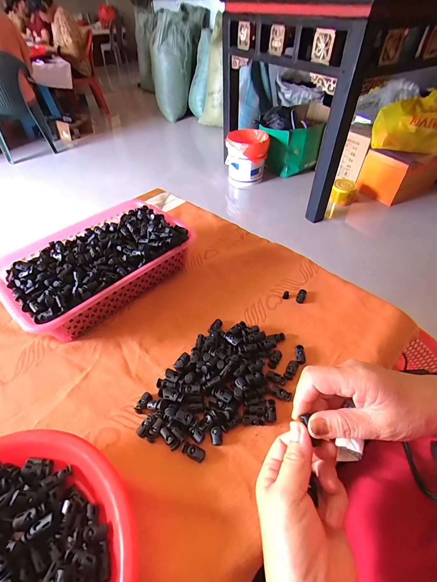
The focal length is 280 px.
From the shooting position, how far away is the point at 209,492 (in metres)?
0.292

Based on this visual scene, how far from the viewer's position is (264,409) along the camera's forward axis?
0.346m

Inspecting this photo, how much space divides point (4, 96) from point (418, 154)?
8.522 ft

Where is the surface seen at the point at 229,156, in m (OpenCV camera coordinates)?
(0.070, -0.837, 1.711)

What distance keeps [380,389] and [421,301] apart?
6.652 ft

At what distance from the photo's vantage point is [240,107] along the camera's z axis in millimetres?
1884

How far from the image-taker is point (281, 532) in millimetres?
200

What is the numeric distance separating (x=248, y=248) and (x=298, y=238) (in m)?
1.441

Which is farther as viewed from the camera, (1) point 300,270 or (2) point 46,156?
(2) point 46,156

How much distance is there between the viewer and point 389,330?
43.9 centimetres

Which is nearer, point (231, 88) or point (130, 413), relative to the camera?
point (130, 413)

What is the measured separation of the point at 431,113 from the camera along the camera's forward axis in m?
1.415

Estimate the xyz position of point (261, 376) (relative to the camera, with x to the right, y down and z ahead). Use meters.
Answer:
(0.058, 0.115, 0.370)

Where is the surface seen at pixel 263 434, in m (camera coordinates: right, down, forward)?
(0.055, 0.176, 0.336)

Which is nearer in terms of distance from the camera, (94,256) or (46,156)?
(94,256)

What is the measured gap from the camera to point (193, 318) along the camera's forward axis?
0.459m

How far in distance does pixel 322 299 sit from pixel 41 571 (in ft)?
1.564

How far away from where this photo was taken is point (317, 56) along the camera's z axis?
1.082 meters

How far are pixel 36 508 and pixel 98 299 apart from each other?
0.243 metres

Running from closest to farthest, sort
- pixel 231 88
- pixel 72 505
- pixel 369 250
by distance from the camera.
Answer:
pixel 72 505 → pixel 231 88 → pixel 369 250

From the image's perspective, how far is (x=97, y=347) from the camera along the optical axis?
0.420m

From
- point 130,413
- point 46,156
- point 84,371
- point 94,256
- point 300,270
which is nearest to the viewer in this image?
point 130,413

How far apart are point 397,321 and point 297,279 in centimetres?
17.6
